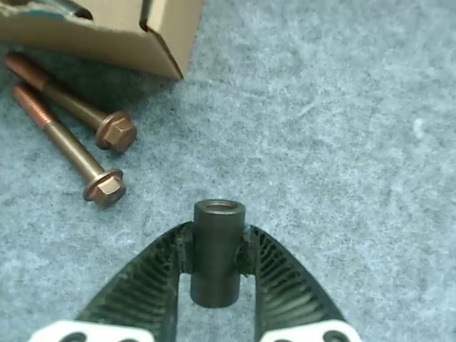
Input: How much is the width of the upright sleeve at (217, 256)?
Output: 1.5 cm
